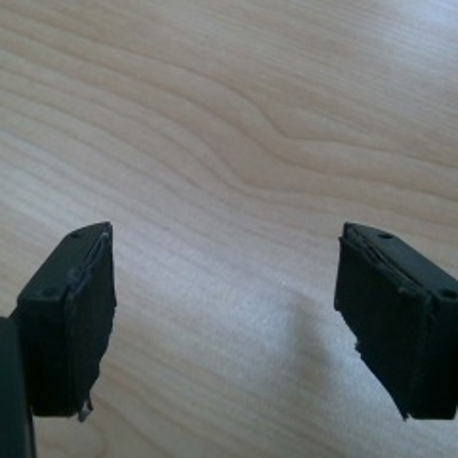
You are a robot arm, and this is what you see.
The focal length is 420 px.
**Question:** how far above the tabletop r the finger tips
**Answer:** 2.0 cm

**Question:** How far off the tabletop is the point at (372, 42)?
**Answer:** 0.0 cm

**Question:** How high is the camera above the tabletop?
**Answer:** 12.6 cm

